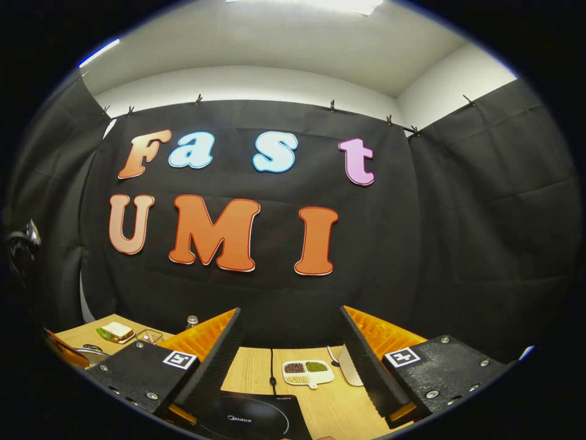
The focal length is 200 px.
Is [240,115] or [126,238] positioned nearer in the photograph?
[126,238]

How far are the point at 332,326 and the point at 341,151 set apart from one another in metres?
0.829

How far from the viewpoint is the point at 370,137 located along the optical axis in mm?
843

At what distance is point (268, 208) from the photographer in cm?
70.8

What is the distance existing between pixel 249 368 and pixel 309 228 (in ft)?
1.995

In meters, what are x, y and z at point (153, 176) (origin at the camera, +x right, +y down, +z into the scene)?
(-0.571, -0.205, 0.636)

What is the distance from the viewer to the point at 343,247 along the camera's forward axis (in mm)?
719

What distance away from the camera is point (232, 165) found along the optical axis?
2.379 feet

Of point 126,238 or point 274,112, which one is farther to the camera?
point 274,112

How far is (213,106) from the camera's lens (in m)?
0.776

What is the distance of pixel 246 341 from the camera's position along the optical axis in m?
0.612

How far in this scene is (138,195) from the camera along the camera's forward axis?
0.612 m

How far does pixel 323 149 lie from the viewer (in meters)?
0.787

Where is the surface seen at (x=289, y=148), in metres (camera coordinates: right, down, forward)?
(-0.015, -0.337, 0.768)

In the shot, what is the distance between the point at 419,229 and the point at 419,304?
0.395 metres

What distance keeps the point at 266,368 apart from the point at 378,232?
0.718 meters
